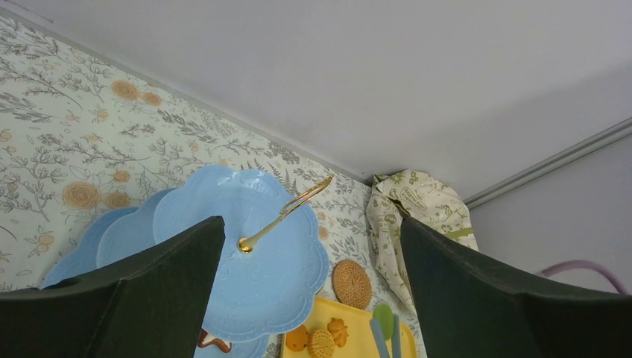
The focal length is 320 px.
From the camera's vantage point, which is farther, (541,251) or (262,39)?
(541,251)

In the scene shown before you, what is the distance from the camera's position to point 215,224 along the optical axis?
0.138 metres

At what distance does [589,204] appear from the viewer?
29.38 inches

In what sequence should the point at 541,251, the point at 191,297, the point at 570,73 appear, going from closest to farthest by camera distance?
the point at 191,297, the point at 570,73, the point at 541,251

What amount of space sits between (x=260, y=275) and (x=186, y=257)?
0.173 metres

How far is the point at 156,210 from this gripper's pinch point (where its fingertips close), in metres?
0.146

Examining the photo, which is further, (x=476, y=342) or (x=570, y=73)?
(x=570, y=73)

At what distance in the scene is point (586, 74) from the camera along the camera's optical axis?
61.9 centimetres

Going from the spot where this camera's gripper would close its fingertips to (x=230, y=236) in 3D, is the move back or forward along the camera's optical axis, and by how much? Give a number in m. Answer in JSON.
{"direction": "forward", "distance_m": 0.126}

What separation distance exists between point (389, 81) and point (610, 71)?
43.2 cm

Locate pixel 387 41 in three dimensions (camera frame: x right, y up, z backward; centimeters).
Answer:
(11.8, 23.8, -53.8)

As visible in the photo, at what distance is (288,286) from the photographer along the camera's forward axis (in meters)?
0.279

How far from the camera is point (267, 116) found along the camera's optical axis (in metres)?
0.664

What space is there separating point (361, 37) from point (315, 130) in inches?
9.09

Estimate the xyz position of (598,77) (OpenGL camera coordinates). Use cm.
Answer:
(55.4, 20.8, -62.5)

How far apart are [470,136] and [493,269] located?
741 mm

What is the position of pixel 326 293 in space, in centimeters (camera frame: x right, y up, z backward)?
(1.5, -19.7, -56.9)

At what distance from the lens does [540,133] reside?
74.8 cm

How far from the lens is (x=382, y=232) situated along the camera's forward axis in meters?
0.704

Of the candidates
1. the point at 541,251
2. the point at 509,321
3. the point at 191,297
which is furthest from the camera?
the point at 541,251

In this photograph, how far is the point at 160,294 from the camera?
89mm

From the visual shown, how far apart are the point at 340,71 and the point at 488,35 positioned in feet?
0.844

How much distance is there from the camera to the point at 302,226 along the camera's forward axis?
0.318 meters

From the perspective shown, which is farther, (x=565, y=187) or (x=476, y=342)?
(x=565, y=187)

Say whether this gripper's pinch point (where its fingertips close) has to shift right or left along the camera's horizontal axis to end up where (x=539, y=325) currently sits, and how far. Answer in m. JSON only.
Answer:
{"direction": "right", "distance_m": 0.042}

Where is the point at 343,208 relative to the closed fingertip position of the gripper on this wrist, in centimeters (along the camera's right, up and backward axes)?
(6.0, -4.0, -57.2)

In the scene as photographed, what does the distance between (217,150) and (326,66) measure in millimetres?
248
